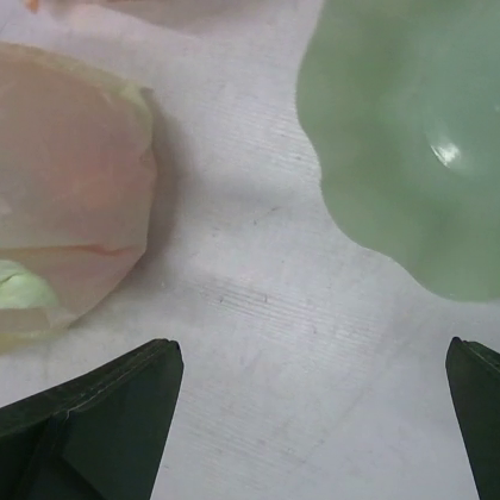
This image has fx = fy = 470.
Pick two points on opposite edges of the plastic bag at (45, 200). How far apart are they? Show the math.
Actual size ~ 19.7 cm
Endpoints: (45, 52), (45, 335)
Apparent size = 335 - 52 = 283 px
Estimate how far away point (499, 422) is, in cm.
10.8
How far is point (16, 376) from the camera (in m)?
0.455
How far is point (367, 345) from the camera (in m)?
0.346
